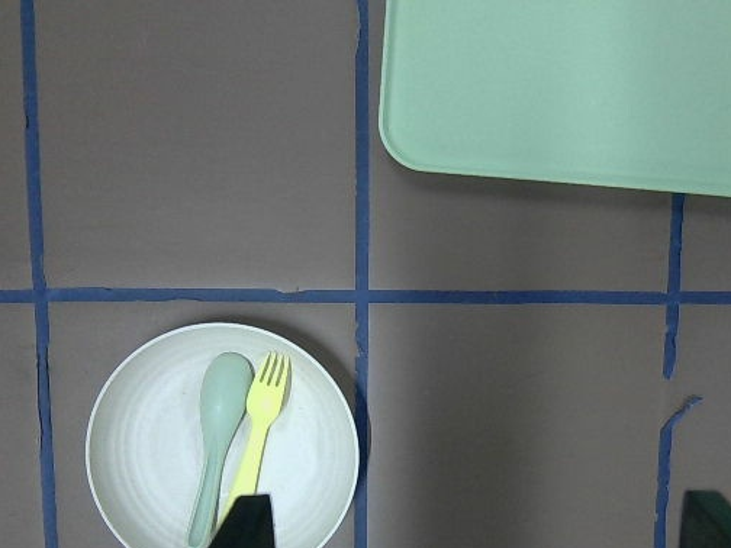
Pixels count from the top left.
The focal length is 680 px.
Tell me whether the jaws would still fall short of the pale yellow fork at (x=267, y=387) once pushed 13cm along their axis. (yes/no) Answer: yes
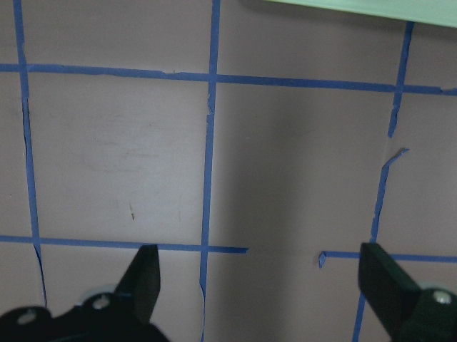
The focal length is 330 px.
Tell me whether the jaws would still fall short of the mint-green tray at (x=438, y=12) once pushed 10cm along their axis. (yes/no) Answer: yes
